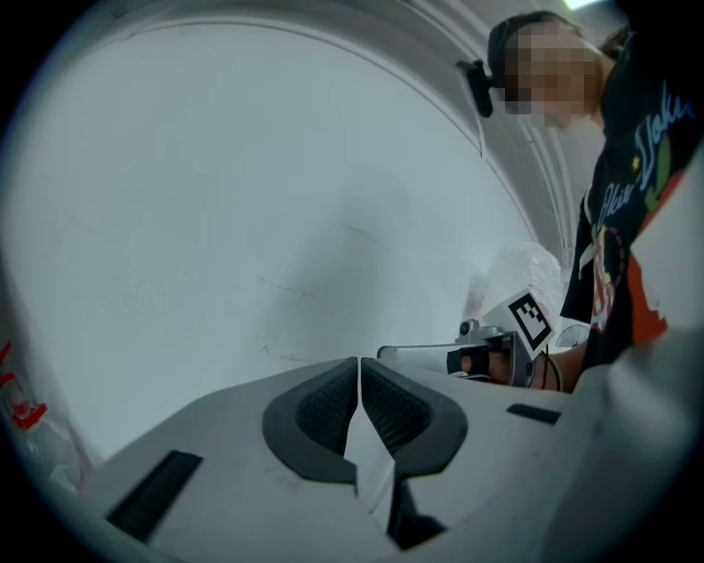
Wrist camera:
- Can you tell how far point column 458, row 147 is from the camera in cm?
- 64 centimeters
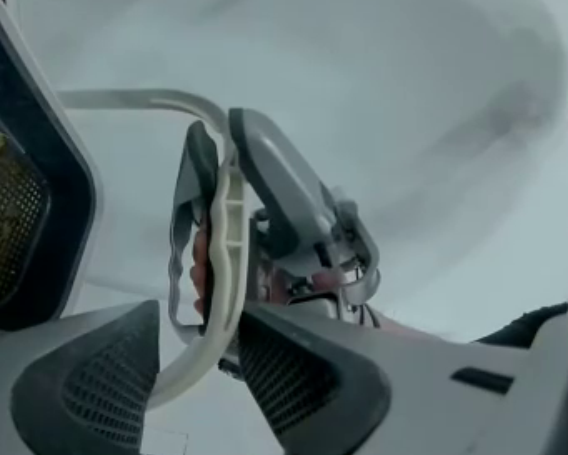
- Can you tell how far point column 167, row 182 is from the camera in cm?
- 32 centimeters
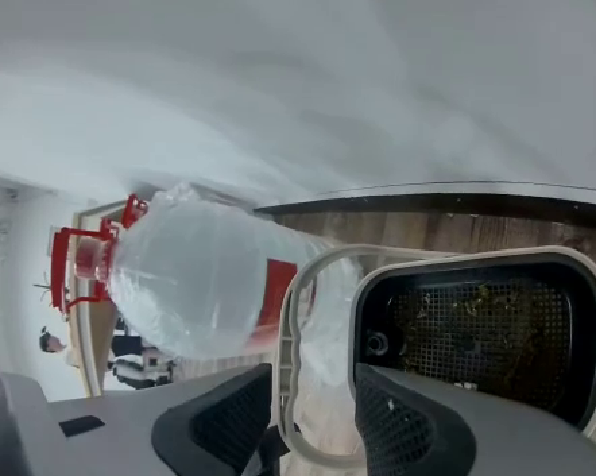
- Can you tell how far point column 130, row 305 is from the camera in cm?
- 22 centimeters
